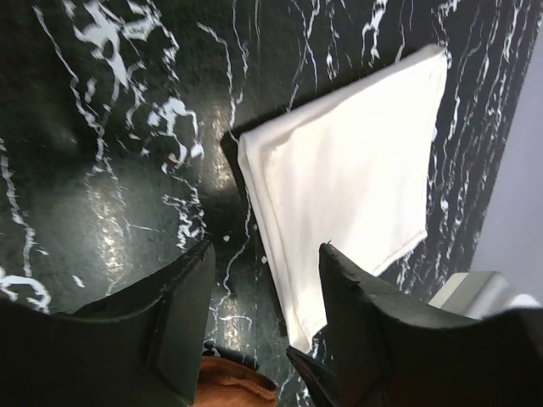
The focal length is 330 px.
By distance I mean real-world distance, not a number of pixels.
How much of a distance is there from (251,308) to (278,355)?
0.286ft

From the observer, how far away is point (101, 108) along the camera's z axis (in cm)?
17.7

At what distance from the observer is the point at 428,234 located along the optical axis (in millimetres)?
482

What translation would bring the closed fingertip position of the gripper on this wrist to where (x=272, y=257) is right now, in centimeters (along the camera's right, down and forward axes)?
(0.2, 2.5, 13.8)

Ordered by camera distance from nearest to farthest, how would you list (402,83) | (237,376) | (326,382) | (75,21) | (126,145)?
(75,21), (126,145), (326,382), (237,376), (402,83)

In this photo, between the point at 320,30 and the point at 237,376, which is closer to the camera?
the point at 320,30

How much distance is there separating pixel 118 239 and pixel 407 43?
307mm

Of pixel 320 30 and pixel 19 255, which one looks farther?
pixel 320 30

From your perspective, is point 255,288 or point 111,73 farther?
point 255,288

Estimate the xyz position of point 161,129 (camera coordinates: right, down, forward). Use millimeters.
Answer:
(-67, -47, 200)

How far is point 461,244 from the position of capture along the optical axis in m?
0.58

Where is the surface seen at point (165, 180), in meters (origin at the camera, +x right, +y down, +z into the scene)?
(-0.069, -0.017, 0.212)

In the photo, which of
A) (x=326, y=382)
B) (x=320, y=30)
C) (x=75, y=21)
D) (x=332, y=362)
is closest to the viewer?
(x=75, y=21)

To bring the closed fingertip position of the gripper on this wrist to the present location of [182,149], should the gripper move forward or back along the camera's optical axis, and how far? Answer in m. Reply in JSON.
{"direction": "forward", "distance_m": 0.063}

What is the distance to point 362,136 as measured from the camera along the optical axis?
1.014 feet

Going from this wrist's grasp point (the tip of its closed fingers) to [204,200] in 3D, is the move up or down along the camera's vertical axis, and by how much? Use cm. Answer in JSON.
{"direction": "up", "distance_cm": 2.4}

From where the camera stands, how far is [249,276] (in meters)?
0.29

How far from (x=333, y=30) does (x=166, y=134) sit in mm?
154

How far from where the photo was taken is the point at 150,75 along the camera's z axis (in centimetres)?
18.6

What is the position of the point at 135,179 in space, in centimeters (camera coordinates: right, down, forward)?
(-8.3, -1.7, 20.0)

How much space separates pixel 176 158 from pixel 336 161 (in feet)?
0.48

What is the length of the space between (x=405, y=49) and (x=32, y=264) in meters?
0.35

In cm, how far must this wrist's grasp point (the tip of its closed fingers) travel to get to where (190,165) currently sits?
9.9

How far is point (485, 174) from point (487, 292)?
1.586 feet

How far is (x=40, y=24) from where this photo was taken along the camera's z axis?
0.15 m

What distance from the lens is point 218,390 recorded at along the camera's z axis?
0.857ft

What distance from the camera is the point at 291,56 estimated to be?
0.24 meters
